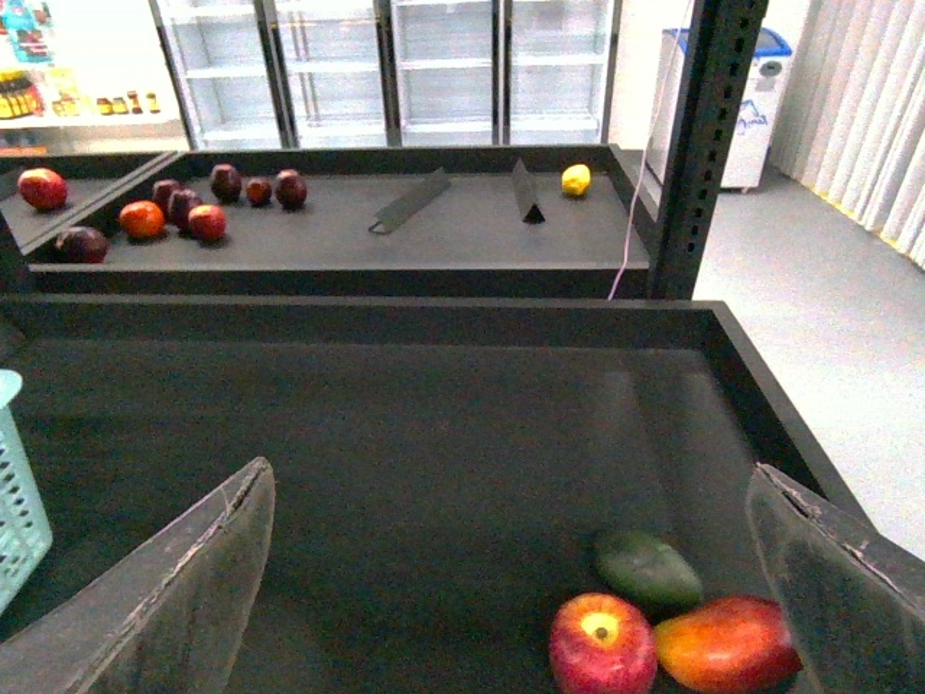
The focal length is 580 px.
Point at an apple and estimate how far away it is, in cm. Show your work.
Pixel: (601, 645)
Edge pixels: (549, 643), (654, 643)
Apparent span = 654 − 549 = 105 px
Physical span ≈ 7.6 cm
Distance = focal length × physical span ÷ apparent span = 580 × 7.6 ÷ 105 = 42.0 cm
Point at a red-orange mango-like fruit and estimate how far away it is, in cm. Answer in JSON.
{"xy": [727, 645], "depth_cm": 43.0}
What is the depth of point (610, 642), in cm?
41.7
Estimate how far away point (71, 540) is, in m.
0.560
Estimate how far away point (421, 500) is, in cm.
61.3
